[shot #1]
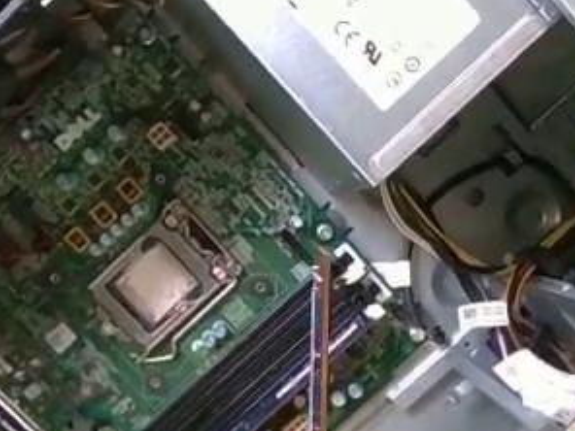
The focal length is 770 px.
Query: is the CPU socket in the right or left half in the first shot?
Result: left
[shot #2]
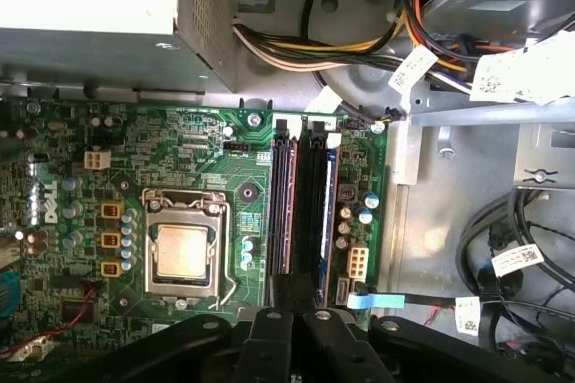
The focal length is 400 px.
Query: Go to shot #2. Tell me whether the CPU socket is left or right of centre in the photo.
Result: left
